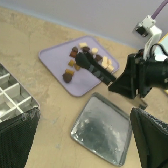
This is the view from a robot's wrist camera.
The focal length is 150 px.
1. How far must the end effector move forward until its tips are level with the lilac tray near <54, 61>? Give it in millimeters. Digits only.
351
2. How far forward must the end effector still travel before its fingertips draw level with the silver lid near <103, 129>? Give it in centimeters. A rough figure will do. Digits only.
14
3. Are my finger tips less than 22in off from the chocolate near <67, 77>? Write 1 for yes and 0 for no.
1
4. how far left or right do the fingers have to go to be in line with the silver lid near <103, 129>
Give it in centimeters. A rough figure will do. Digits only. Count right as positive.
3
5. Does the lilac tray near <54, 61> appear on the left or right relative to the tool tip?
left
